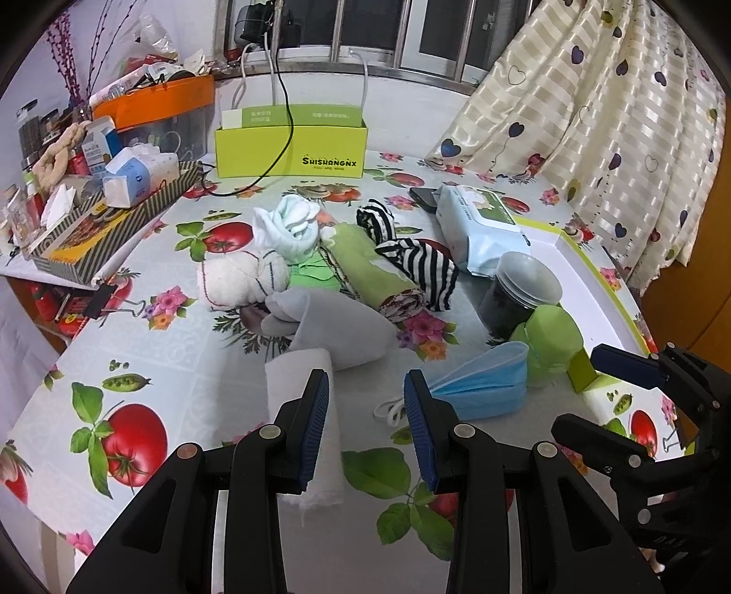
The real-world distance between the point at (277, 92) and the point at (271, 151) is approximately twenty-four centimetres.
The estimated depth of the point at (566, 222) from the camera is forty-five centimetres.
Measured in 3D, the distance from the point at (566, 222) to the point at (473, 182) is twenty-three centimetres.
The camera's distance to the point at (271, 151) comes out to forty-one centimetres.
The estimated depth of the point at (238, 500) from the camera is five centimetres.
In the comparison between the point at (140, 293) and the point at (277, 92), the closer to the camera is the point at (140, 293).
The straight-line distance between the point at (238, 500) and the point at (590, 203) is ninety-eight centimetres.
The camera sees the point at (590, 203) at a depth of sixty centimetres.
